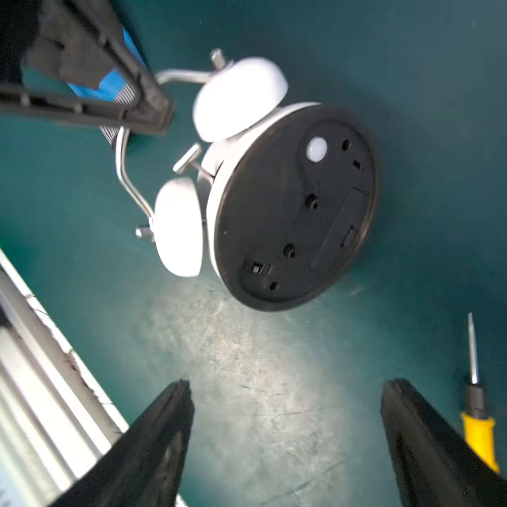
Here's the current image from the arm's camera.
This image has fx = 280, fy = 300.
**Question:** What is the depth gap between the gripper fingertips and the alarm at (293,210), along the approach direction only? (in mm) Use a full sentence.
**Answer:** Moving straight along its axis, the tool tip reaches the level of the alarm at (293,210) after 91 mm.

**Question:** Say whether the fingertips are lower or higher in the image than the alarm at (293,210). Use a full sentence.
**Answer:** The fingertips are lower in the image.

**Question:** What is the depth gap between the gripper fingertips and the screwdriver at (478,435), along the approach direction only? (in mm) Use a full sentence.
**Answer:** Moving straight along its axis, the tool tip reaches the level of the screwdriver at (478,435) after 57 mm.

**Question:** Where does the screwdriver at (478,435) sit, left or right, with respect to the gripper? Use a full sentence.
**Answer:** The screwdriver at (478,435) lies to the gripper's right.

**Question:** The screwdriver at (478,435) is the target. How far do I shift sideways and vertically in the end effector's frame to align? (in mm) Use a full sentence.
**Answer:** The alignment correction needed for the screwdriver at (478,435) in the gripper's own frame is 134 mm right and 110 mm down.

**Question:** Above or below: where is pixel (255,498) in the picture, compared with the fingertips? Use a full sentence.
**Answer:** Pixel (255,498) appears below the fingertips in the picture.

